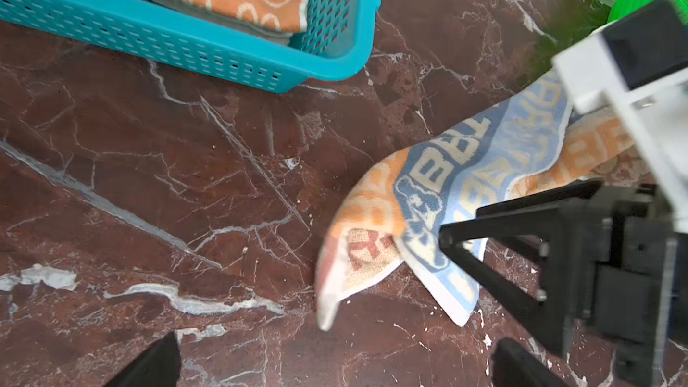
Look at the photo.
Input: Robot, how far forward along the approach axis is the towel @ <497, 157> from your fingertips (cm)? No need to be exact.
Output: about 24 centimetres
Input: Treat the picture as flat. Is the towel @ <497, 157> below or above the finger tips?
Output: above
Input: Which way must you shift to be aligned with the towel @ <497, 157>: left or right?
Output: right
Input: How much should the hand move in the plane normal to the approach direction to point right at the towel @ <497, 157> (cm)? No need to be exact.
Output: 17 centimetres right; 5 centimetres down
